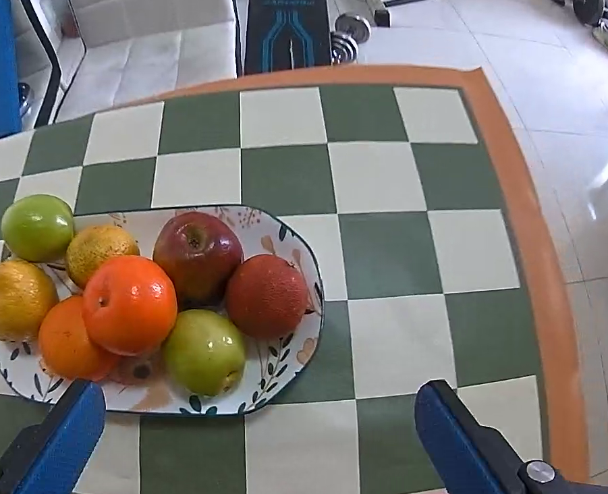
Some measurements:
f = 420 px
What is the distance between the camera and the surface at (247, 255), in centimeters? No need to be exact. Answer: 32
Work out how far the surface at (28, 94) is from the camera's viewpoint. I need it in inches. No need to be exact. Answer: 32
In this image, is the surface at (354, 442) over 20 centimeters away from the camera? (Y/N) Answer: Y
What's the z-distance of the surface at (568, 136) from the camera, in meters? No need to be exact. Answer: 1.36
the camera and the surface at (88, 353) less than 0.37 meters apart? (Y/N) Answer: Y
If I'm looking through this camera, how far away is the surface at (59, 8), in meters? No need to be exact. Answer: 1.46
